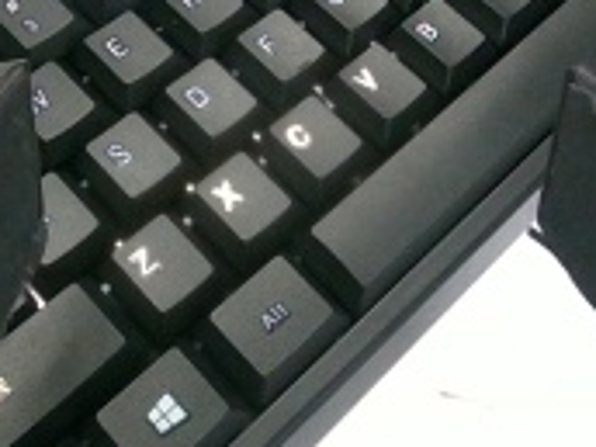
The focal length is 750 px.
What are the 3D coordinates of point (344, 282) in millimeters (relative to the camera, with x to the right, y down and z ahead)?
(8, 10, 134)

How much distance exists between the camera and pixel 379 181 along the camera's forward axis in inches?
5.57

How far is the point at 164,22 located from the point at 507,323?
0.301 ft

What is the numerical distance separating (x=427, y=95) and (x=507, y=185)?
23 millimetres

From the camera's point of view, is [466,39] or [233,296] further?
[466,39]

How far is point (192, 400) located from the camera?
12.1 centimetres

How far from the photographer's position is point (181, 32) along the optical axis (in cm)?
15.0

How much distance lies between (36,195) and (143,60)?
0.047 m

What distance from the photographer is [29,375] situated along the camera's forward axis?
11.9cm

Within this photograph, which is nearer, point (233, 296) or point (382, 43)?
point (233, 296)

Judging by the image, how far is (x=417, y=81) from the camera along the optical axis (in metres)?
0.150

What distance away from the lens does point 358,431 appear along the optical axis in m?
0.140

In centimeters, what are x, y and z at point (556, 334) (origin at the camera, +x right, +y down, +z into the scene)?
(5.0, 2.2, 15.3)

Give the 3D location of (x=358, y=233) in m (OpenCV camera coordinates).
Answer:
(0.011, 0.002, 0.136)

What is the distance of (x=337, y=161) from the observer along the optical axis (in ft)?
0.462

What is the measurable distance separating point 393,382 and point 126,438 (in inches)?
2.07

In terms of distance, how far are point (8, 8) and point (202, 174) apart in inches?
2.05

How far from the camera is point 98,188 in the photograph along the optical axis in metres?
0.135

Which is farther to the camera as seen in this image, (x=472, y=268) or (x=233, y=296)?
(x=472, y=268)

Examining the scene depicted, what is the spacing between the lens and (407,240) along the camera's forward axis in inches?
5.42

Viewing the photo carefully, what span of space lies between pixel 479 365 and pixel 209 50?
8.1 cm
